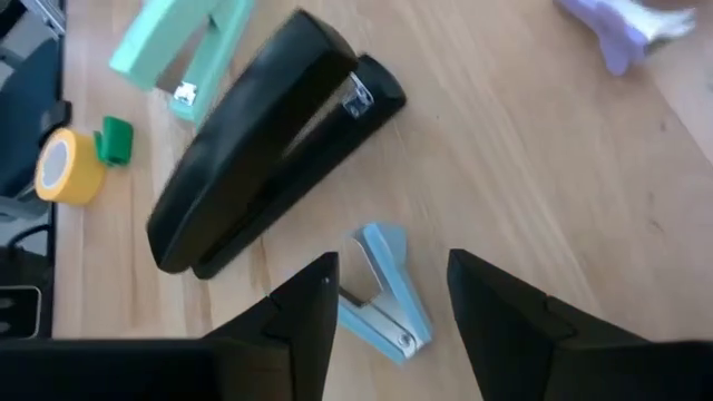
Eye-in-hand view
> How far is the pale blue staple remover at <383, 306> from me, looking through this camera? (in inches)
5.7 inches.
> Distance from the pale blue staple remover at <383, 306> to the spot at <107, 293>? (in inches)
9.1 inches.
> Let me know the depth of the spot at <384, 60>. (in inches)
7.4 inches.
